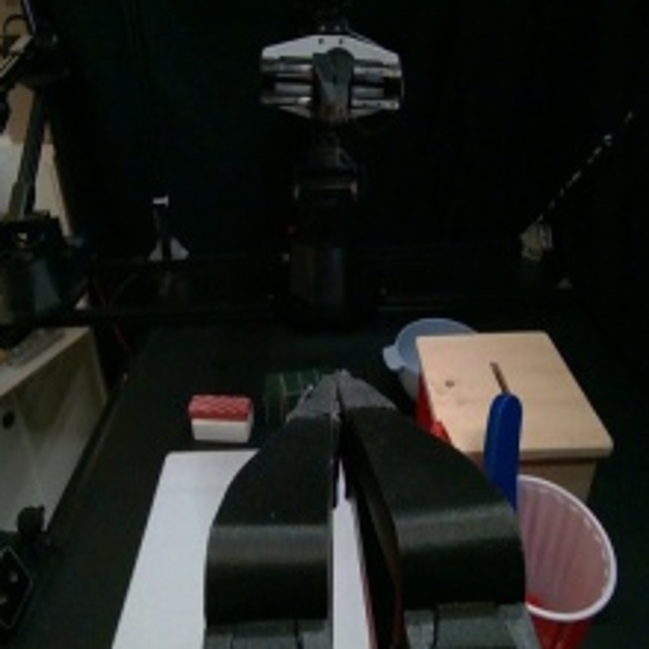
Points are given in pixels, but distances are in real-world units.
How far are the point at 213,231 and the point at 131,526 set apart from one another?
53.9 centimetres

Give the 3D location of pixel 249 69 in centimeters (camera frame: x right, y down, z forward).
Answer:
(-13.4, -33.9, 82.2)

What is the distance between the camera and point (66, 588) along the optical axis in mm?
421

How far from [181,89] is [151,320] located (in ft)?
1.054

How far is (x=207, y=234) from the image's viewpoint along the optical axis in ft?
3.029

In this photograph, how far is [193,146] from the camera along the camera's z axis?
0.866 meters

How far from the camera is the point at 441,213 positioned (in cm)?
90.8

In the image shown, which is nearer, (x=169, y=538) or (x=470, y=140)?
(x=169, y=538)

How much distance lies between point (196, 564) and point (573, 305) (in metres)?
0.664

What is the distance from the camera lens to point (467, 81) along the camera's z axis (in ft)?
2.704

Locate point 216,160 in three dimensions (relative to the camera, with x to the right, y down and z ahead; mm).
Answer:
(-204, -232, 874)

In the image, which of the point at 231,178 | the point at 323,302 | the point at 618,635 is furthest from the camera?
the point at 231,178

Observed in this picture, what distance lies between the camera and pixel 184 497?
1.641 feet

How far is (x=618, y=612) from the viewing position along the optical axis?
40.1cm

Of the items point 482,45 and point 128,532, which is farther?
point 482,45

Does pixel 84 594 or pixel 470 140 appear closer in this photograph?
pixel 84 594

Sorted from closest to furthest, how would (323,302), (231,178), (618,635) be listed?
(618,635)
(323,302)
(231,178)

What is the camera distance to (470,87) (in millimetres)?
826

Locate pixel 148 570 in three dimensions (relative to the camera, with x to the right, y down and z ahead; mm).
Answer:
(-170, 178, 433)

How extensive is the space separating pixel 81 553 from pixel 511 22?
86.0 centimetres

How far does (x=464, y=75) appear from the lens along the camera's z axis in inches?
32.32

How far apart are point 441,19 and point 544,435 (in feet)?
1.975

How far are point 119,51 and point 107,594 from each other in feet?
2.272
